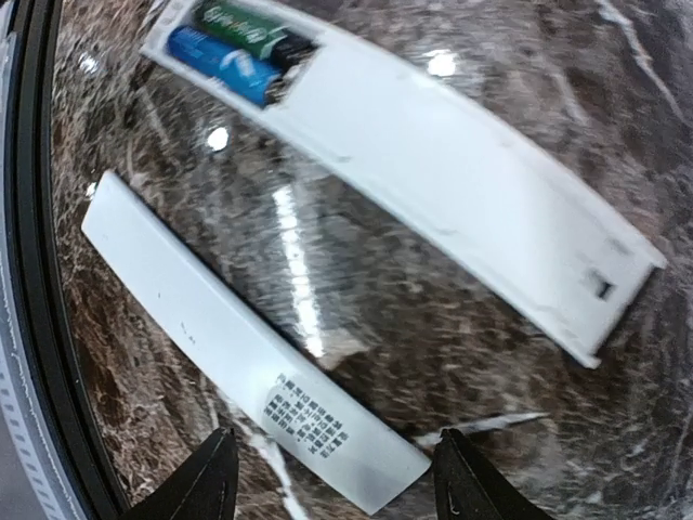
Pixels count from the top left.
How far does the camera sit from the spot at (480, 33)? 8.6 cm
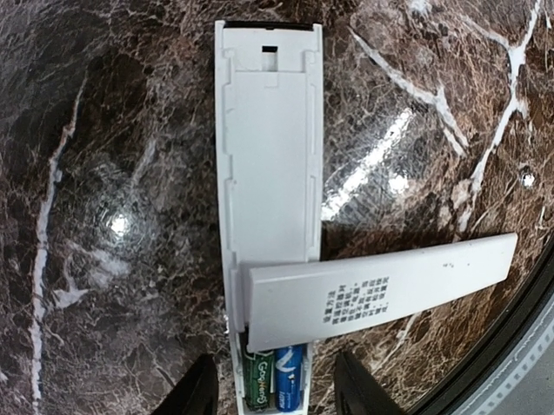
How far does the camera sit from the spot at (81, 55)? 8.0 cm
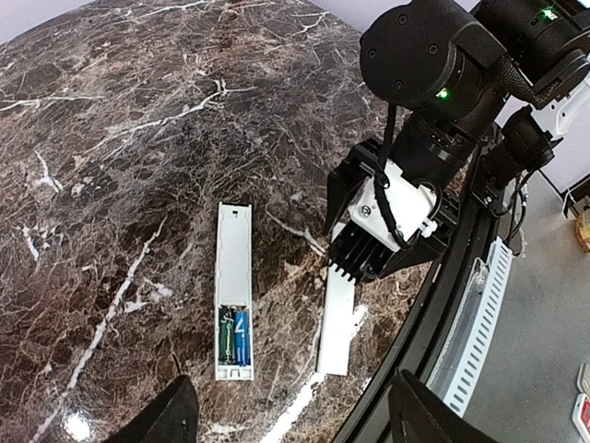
How far does the camera sit from the spot at (313, 265)? 30.0 cm
